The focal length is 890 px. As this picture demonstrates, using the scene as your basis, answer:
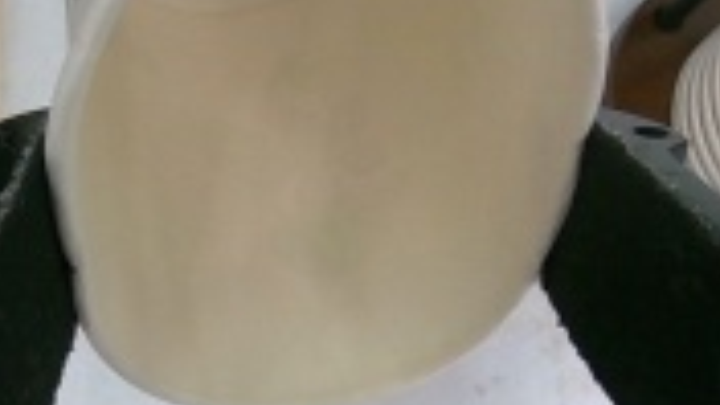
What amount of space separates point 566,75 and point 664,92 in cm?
16.2

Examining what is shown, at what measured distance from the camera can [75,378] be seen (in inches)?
8.23

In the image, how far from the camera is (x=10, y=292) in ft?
0.258

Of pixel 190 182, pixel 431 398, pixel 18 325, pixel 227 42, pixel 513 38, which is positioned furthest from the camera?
pixel 431 398

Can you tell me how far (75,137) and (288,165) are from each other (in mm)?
52

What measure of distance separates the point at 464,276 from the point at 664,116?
0.153m

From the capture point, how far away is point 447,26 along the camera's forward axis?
0.385 ft

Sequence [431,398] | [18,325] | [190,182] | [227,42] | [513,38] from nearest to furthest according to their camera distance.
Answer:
[18,325] < [513,38] < [190,182] < [227,42] < [431,398]

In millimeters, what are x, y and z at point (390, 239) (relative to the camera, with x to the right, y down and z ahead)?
(4, 5, 124)

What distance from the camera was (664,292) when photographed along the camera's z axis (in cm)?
9.0

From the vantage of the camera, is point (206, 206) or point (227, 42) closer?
point (206, 206)

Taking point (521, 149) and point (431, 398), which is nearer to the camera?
point (521, 149)

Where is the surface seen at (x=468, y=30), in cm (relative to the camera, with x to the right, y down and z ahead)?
(1.3, -2.1, 11.3)

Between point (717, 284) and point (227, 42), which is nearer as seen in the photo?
point (717, 284)

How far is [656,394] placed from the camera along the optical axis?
3.65 inches

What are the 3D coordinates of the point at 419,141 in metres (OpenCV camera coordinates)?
(0.008, -0.008, 0.126)

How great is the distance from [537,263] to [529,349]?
12.9 centimetres

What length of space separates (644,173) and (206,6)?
0.089 meters

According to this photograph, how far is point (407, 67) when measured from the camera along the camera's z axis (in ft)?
0.422

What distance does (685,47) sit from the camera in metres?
0.256

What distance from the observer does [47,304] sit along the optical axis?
3.48 inches

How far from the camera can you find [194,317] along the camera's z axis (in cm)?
11.0
